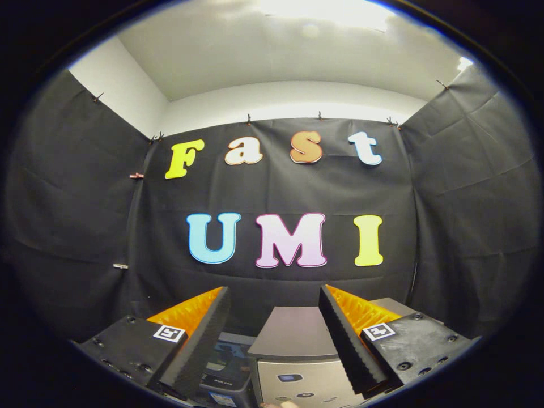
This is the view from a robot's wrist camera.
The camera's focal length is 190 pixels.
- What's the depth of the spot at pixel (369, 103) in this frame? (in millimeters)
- roughly 1744 mm
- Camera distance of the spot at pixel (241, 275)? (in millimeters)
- roughly 854 mm
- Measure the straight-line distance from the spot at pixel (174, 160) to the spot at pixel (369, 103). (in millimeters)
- roughly 2257 mm
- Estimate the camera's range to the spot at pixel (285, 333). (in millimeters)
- roughly 286 mm
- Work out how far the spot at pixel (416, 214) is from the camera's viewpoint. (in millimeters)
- roughly 832 mm
